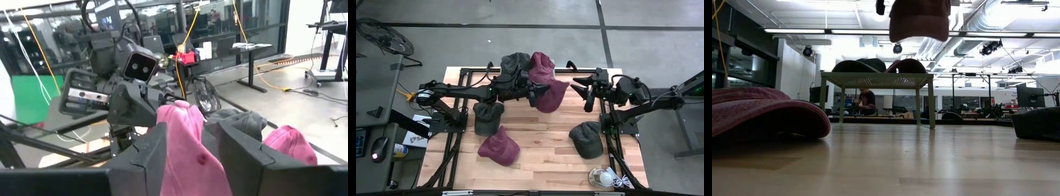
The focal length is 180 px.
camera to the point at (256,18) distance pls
14.7 feet

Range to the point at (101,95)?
0.8 feet

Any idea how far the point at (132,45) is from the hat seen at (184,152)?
0.7 feet

